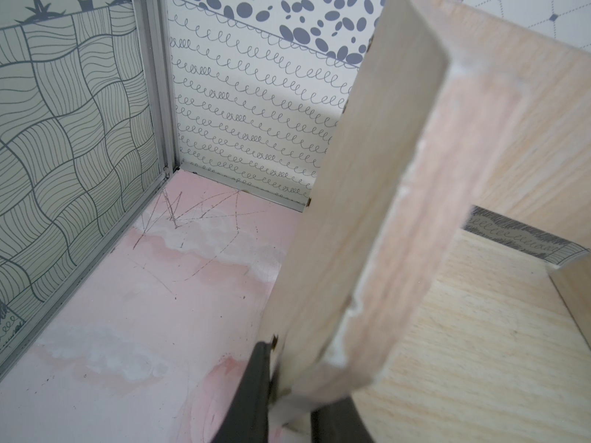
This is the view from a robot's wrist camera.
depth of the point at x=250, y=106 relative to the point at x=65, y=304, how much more around 11.5 cm
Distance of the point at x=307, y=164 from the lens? around 48.6 cm
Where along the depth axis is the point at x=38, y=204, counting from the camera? around 28.7 cm
